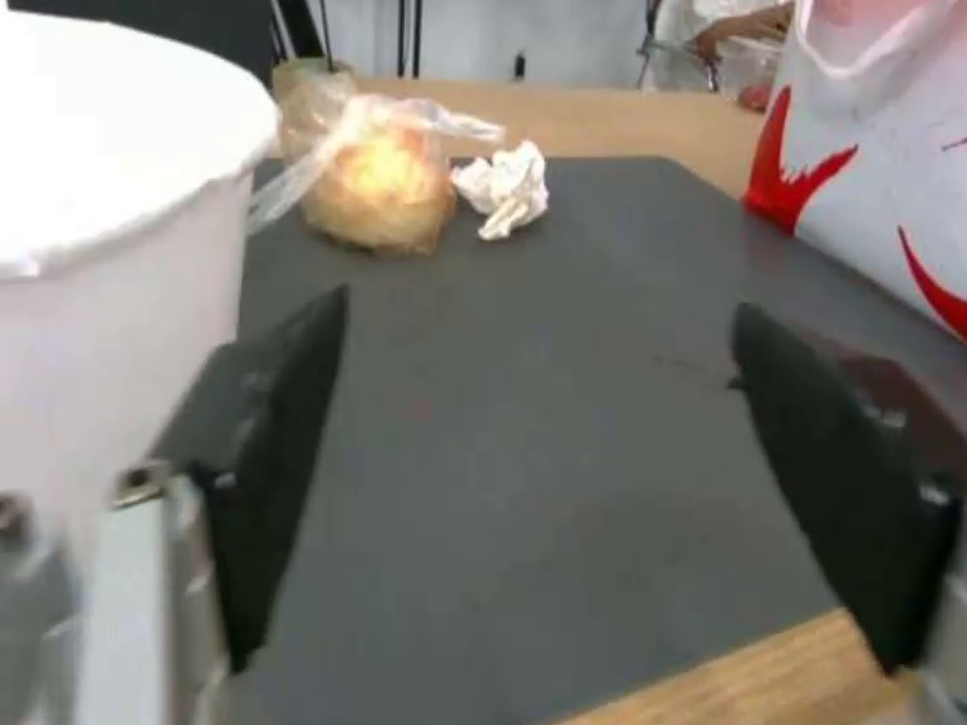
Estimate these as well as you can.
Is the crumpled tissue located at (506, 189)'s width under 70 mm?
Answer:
yes
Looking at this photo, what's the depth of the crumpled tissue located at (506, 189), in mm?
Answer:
407
